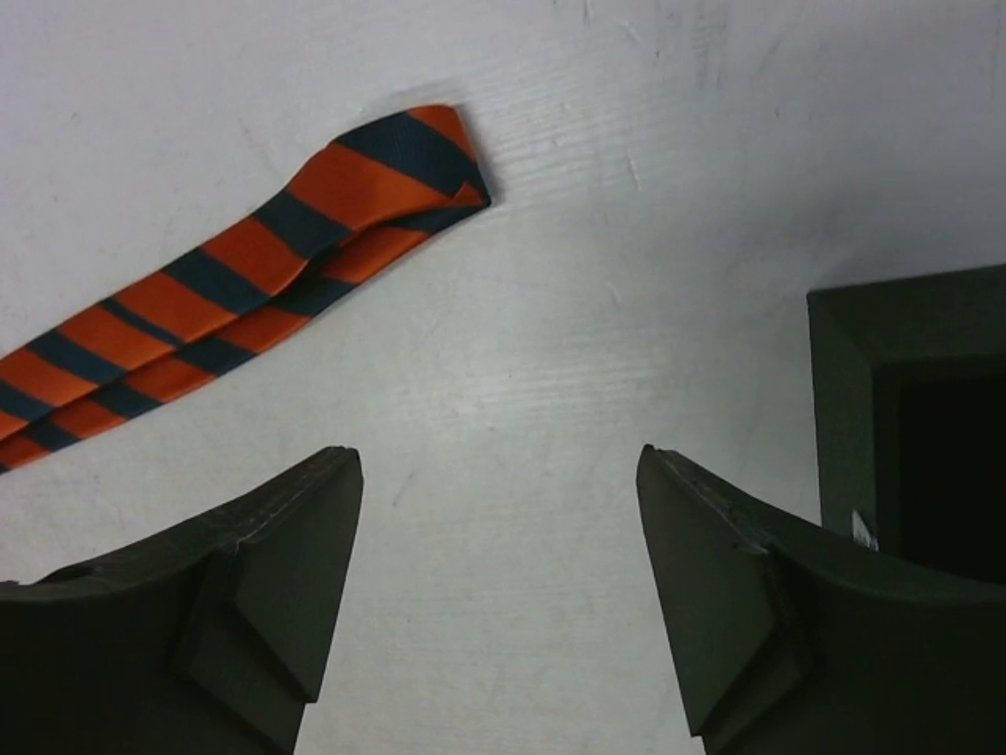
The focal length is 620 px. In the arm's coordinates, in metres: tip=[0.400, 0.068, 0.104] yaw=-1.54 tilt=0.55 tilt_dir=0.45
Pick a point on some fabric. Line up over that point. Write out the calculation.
Fabric: at (400, 180)
Where the gripper would land: (552, 334)
Offset right in the image ≈ -0.053 m
Offset up in the image ≈ 0.057 m
Image right, in the arm's axes = (cos(yaw), sin(yaw)) = (cos(-1.54), sin(-1.54)) = (0.031, -1.000)
Image up, in the arm's axes = (-sin(yaw), cos(yaw)) = (1.000, 0.031)
Move = offset right * image right + offset up * image up = -0.053 * (0.031, -1.000) + 0.057 * (1.000, 0.031) = (0.055, 0.055) m
New position = tip + move = (0.400, 0.068) + (0.055, 0.055) = (0.455, 0.123) m
Length of the move = sqrt(0.055^2 + 0.055^2) = 0.078 m
Lined up already (within 0.02 m)? 0.078 >= 0.02, so no
